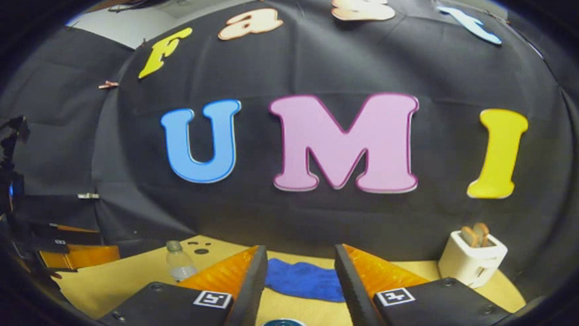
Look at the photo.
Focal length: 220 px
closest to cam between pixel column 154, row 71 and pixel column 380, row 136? Between pixel column 154, row 71 and pixel column 380, row 136, the one more in the foreground is pixel column 380, row 136.
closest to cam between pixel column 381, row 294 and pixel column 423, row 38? Between pixel column 381, row 294 and pixel column 423, row 38, the one more in the foreground is pixel column 381, row 294.
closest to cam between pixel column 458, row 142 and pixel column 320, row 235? Between pixel column 458, row 142 and pixel column 320, row 235, the one more in the foreground is pixel column 458, row 142.
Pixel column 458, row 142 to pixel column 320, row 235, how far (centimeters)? Pixel column 458, row 142 and pixel column 320, row 235 sit about 50.4 centimeters from each other.
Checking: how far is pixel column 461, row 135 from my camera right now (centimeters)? The range from the camera to pixel column 461, row 135 is 41.6 centimeters.
